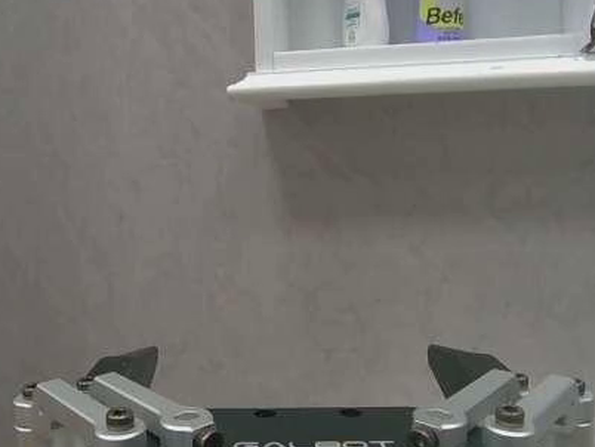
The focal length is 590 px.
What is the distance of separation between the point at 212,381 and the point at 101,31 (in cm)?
42.2

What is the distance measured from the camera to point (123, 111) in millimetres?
656

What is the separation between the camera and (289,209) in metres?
0.630

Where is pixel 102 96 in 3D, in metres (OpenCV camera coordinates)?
(-0.225, -0.146, 0.659)

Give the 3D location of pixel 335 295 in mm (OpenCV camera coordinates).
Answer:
(40, 77, 633)

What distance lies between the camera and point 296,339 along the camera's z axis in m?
0.648

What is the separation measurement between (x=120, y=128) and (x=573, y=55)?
461 mm

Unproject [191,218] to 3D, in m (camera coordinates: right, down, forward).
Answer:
(-0.120, -0.006, 0.652)

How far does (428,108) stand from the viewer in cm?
59.3

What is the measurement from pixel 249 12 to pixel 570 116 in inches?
13.41

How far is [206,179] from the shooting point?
2.114ft

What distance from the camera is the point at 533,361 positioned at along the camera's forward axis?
1.994ft

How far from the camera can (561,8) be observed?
56.5 cm

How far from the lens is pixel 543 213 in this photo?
58.8cm

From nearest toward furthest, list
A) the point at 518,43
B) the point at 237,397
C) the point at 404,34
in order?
the point at 518,43 < the point at 404,34 < the point at 237,397

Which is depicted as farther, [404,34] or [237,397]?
[237,397]

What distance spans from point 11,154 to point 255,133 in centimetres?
31.1

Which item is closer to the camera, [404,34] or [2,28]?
[404,34]

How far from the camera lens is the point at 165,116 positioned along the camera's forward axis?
64.7cm

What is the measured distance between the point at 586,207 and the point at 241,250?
1.154 ft

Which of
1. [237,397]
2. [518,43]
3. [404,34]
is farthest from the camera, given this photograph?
[237,397]

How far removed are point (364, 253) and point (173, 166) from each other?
9.15 inches
